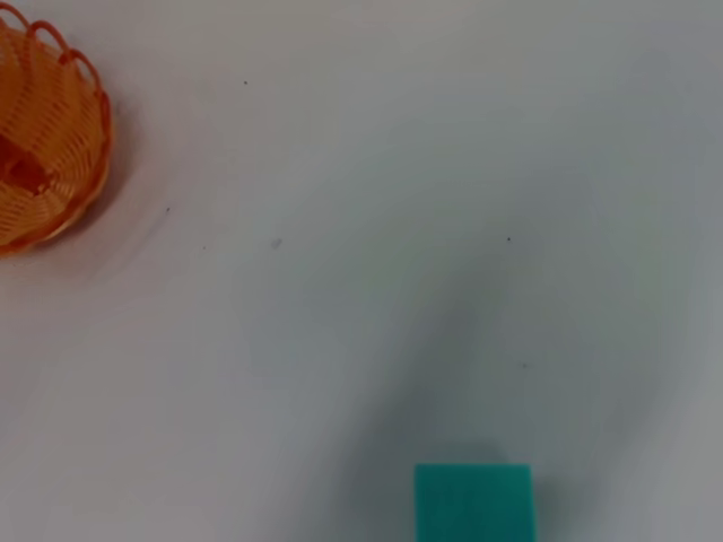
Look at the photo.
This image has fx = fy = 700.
Q1. Could you work out the distance between point (177,378) and the basket at (45,136)?
A: 4.7 centimetres B: 11.8 centimetres C: 7.5 centimetres
A1. B

Q2. camera to the basket at (45,136) distance pls
A: 30.0 centimetres B: 42.1 centimetres
A2. A

Q3. Find the distance between point (177,378) and the camera.
A: 30.5 centimetres B: 15.0 centimetres
A3. A

Q4. Would you say point (659,486) sits under 60 centimetres away from the camera?
A: Yes B: No
A4. A

